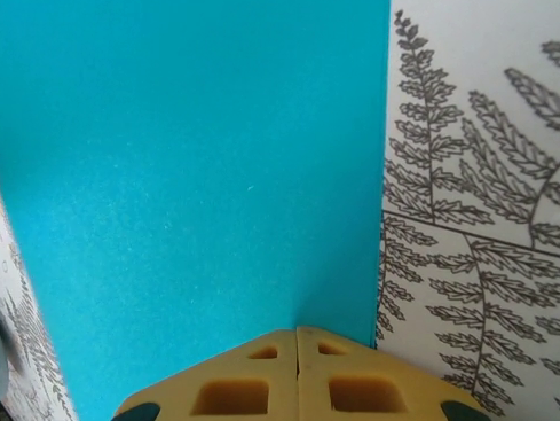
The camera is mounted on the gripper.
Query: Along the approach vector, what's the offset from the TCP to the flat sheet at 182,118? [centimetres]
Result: 2.1 cm
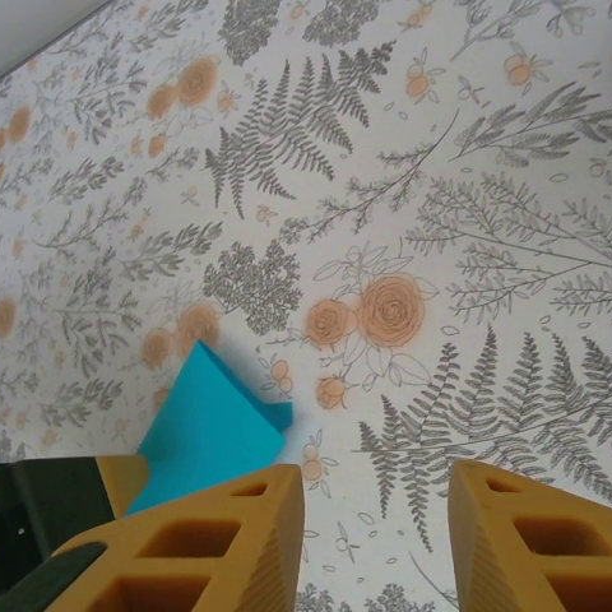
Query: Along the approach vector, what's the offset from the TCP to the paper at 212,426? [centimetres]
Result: 17.1 cm
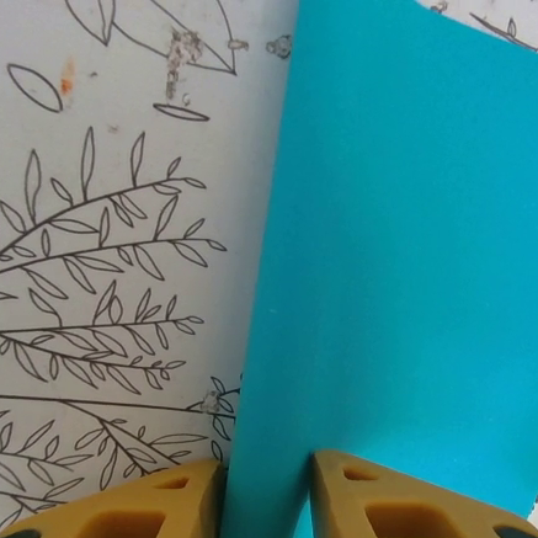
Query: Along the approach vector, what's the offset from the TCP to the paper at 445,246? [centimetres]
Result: 1.7 cm
